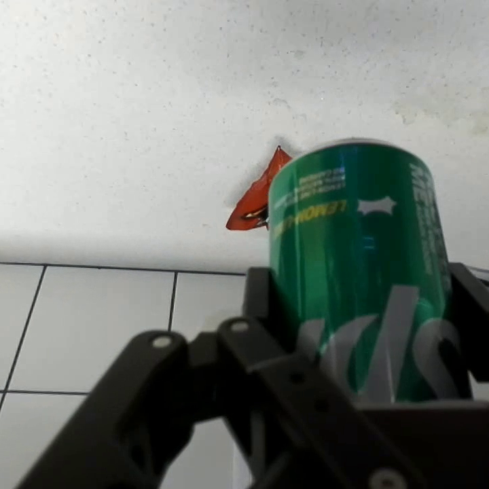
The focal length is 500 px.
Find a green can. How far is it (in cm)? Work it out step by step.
Location: (360, 270)
Opposite edges: (276, 289), (447, 261)
Size in the image = √((447 - 276)² + (289 - 261)²) = 173 px
True size ≈ 5.1 cm
Depth = focal length × true size / size in the image = 500 × 5.1 / 173 = 14.7 cm
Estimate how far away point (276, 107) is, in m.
0.550
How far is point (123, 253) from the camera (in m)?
0.756
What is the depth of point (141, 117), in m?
0.558
